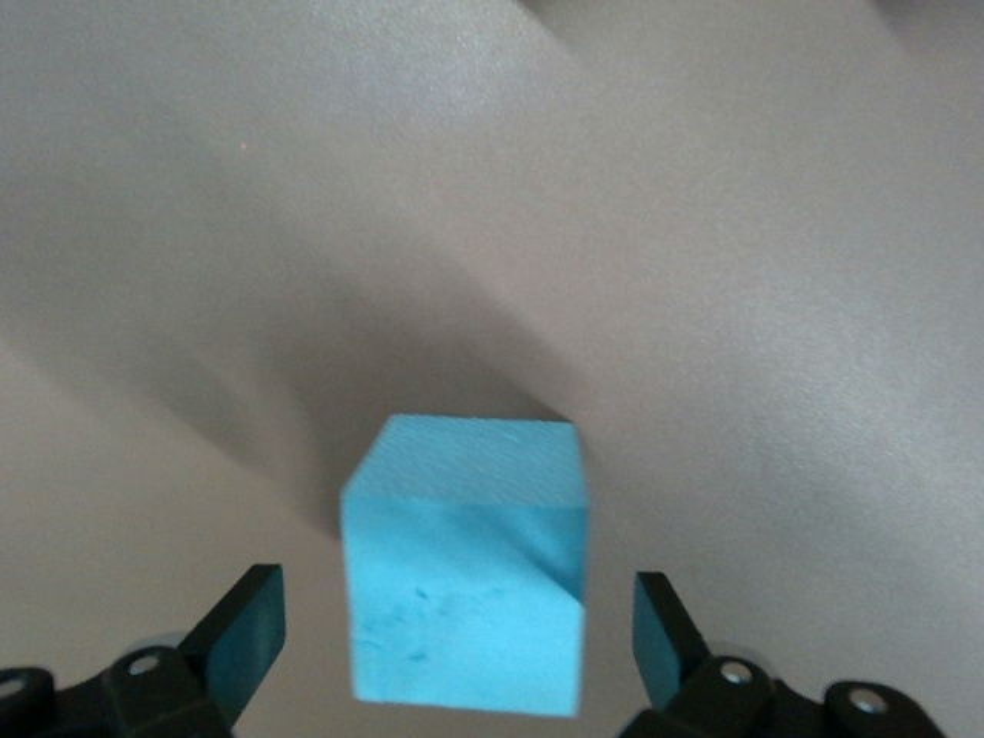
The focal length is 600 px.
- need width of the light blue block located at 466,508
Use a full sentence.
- The light blue block located at 466,508 has a width of 5.7 cm.
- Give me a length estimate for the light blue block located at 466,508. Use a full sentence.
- Tip to tip, the light blue block located at 466,508 measures about 8.0 cm.
